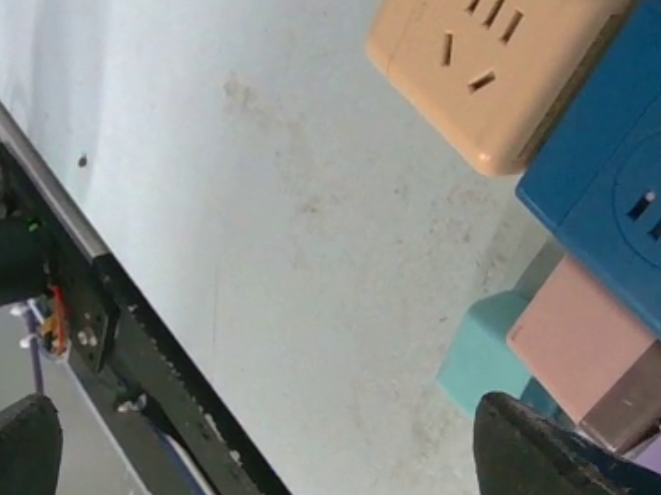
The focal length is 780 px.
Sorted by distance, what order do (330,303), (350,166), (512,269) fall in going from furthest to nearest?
(330,303) > (350,166) > (512,269)

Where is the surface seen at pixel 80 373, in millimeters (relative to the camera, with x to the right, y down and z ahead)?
(-192, 96, 575)

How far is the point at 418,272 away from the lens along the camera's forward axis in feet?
1.02

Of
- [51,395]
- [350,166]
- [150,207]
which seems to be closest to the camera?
[350,166]

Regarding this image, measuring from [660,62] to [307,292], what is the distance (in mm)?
218

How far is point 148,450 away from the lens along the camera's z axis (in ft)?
1.69

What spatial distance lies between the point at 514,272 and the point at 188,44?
208 millimetres

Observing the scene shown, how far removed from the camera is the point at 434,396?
0.32 m

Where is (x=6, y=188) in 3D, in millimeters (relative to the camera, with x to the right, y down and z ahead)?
(-250, -46, 583)

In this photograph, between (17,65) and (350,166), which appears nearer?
(350,166)

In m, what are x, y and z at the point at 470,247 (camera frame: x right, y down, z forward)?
(0.051, 0.001, 0.290)

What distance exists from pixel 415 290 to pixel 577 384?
11.1cm

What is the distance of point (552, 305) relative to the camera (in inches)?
8.42

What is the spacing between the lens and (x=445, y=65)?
0.20m

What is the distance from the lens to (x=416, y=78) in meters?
0.21

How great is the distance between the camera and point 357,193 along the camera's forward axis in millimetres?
327

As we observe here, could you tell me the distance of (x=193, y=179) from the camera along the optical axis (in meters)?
0.41

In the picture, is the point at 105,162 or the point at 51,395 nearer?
the point at 105,162

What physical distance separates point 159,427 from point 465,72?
36.8cm

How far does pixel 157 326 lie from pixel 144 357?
2.7 centimetres

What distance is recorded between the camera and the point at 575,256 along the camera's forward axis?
0.19m

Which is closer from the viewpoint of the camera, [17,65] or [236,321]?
[236,321]

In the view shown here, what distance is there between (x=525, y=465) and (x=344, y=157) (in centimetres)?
22.2
